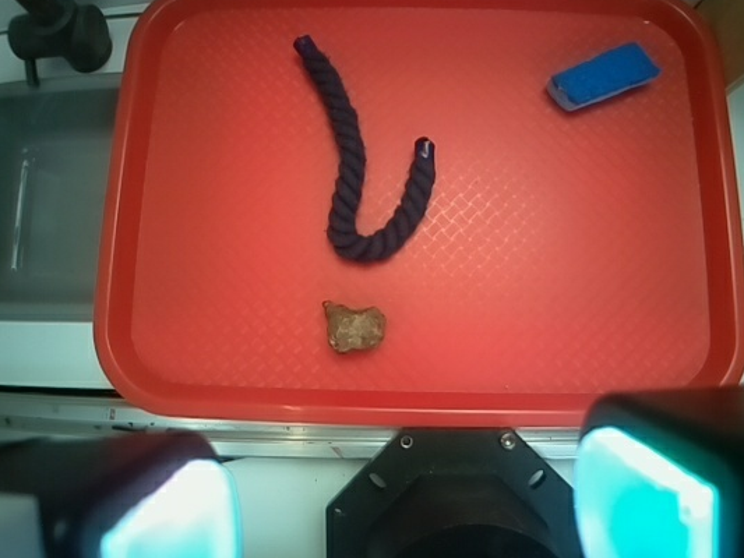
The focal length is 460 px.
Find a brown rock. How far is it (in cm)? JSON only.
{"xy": [352, 328], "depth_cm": 27.4}
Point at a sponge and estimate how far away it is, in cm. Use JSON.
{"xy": [605, 76], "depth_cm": 30.0}
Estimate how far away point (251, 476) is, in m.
0.28
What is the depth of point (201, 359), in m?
0.28
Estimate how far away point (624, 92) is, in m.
0.31
